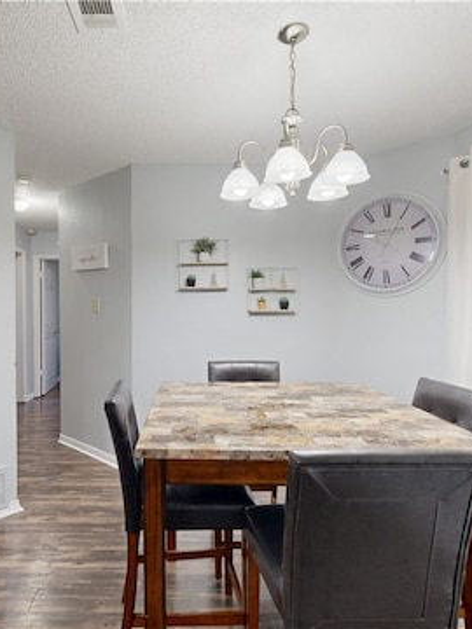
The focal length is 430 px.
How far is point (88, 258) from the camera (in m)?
3.658
